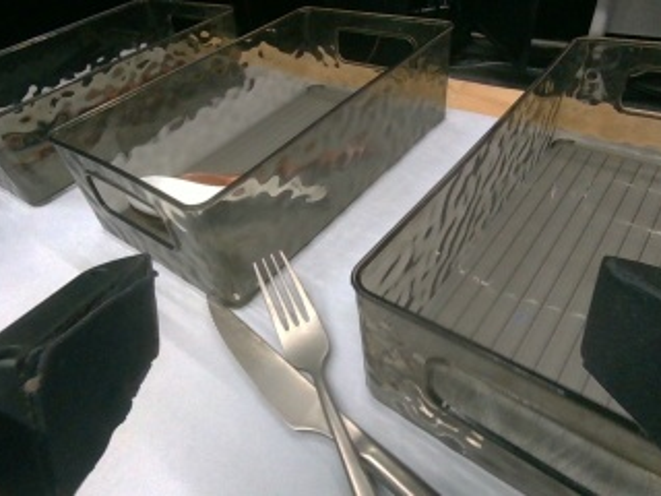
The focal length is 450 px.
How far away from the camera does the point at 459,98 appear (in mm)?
441

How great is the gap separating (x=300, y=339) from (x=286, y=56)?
0.291 meters

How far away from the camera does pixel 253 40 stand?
37.8 cm

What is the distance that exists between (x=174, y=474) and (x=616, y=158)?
13.22 inches

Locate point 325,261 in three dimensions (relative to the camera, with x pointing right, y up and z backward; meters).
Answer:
(-0.003, -0.008, -0.278)

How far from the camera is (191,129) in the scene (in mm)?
362

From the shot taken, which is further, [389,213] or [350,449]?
[389,213]

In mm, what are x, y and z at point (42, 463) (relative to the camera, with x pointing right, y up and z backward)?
(-38, -29, -58)

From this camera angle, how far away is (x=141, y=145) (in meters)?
0.332

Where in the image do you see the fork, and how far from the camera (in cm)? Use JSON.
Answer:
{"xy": [294, 329], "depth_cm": 23.5}

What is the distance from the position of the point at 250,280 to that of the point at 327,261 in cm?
5.0

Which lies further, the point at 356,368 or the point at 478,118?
the point at 478,118

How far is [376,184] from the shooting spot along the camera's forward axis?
32.7cm

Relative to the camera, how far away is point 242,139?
1.298ft

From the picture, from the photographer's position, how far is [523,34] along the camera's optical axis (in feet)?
4.839

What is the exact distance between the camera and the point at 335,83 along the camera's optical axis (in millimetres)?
443

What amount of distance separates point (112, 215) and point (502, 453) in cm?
25.7

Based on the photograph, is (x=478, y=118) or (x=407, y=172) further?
(x=478, y=118)
